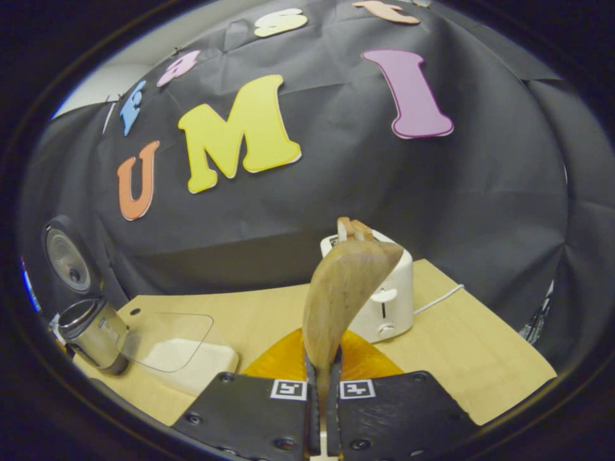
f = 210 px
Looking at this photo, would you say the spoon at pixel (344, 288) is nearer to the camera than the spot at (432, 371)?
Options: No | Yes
Yes
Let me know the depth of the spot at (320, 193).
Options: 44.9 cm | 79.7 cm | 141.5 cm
44.9 cm
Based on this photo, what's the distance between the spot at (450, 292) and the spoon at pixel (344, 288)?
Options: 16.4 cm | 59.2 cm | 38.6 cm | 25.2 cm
38.6 cm
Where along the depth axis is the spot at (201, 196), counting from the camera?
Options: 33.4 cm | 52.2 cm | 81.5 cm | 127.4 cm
52.2 cm
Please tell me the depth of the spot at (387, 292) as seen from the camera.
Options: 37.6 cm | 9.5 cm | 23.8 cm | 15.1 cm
23.8 cm
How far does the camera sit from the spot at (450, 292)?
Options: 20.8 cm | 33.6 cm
33.6 cm
